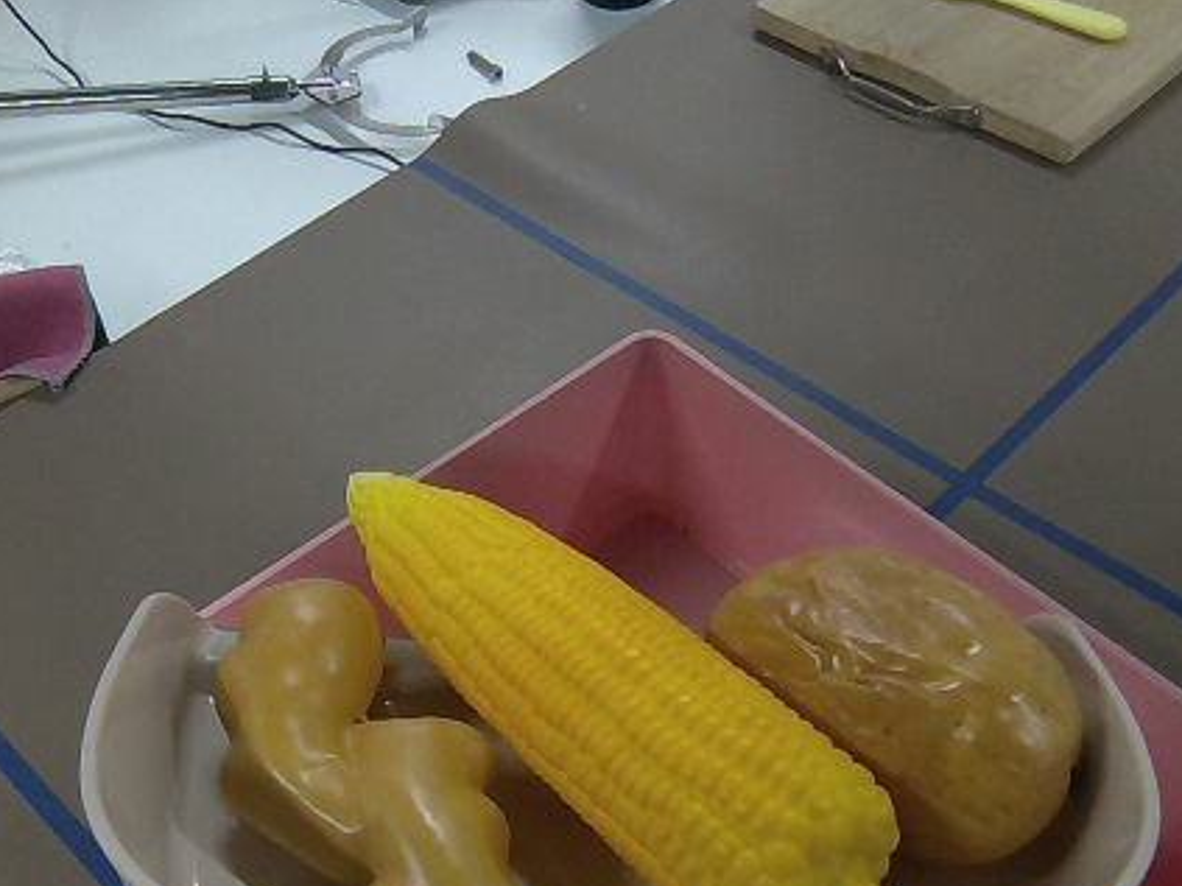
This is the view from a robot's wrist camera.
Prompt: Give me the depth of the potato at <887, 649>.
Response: 24.8 cm

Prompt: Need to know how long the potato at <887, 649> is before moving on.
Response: 7.0 cm

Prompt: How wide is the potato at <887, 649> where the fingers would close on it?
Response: 4.1 cm

